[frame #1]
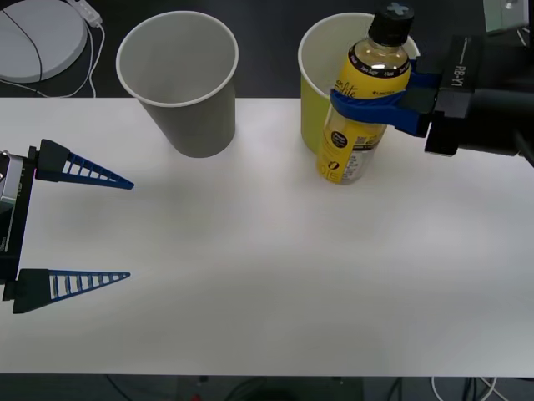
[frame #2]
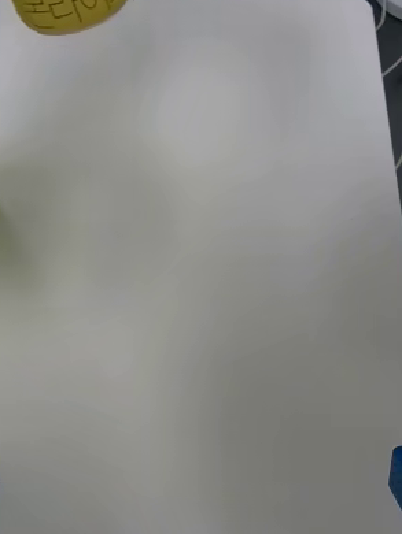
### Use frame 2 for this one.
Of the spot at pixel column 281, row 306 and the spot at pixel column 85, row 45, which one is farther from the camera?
That would be the spot at pixel column 85, row 45.

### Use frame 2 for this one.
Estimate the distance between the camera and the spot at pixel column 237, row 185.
Maybe 61.2cm.

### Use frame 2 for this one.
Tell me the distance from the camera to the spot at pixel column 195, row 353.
The depth is 48.2cm.

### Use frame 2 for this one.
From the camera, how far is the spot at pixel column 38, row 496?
Roughly 41.0cm.

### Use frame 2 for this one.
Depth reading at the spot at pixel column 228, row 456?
42.6cm from the camera.

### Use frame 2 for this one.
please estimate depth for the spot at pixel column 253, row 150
About 65.0cm from the camera.

